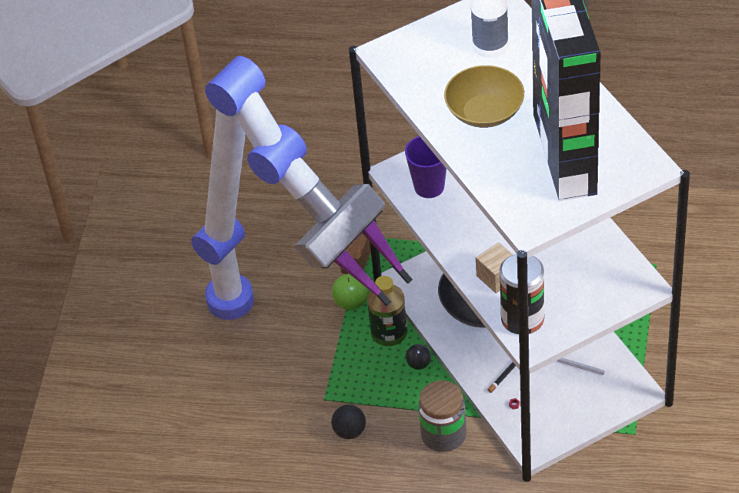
Q: What distance separates the bowl at [484, 95] from the cup at [425, 169] (centimetres)?
A: 22 cm or so.
Q: How far off is the surface at [385, 357] from whoever took this picture (centimetres)?
A: The camera is 347 cm from the surface at [385, 357].
Q: Find the depth of the bottle at [389, 316]. [centimetres]
A: About 342 cm.
Q: distance from camera to the bowl at [484, 95] (centimetres)?
A: Roughly 306 cm from the viewpoint.
